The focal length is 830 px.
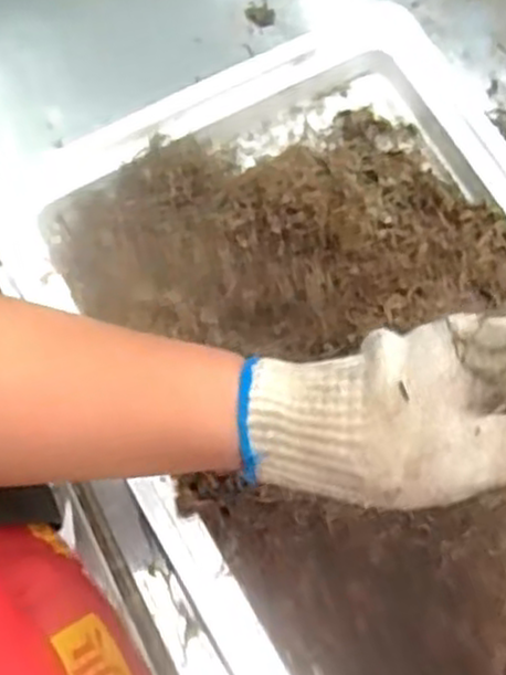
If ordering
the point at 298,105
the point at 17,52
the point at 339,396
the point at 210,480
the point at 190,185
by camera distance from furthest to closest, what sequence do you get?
the point at 17,52 → the point at 298,105 → the point at 190,185 → the point at 210,480 → the point at 339,396

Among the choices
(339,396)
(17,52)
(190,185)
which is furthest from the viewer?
(17,52)

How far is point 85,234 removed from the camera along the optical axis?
0.50 meters

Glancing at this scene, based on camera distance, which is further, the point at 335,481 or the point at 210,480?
the point at 210,480

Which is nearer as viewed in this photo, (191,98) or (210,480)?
(210,480)

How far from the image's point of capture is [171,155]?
506 mm

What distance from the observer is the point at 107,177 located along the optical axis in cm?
50.9

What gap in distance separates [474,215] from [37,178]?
26.8 centimetres

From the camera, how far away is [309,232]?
1.523 ft

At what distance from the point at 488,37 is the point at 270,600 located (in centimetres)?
41.6

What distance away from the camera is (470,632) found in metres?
0.40

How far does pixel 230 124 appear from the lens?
20.90 inches

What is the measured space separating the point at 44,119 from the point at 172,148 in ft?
0.34

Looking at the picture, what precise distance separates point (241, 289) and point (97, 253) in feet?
0.32

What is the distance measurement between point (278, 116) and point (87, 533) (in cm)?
28.3

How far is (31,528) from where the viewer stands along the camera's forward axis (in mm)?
414

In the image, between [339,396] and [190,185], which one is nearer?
[339,396]

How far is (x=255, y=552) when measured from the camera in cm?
44.0

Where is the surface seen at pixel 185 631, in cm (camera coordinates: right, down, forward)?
(-3.7, 16.3, 46.0)

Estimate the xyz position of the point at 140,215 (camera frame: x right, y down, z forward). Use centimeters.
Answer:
(-6.4, -7.0, 49.7)

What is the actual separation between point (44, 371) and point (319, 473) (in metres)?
0.11

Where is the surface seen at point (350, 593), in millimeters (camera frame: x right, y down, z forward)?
(51, 133, 421)

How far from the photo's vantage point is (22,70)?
0.60 meters
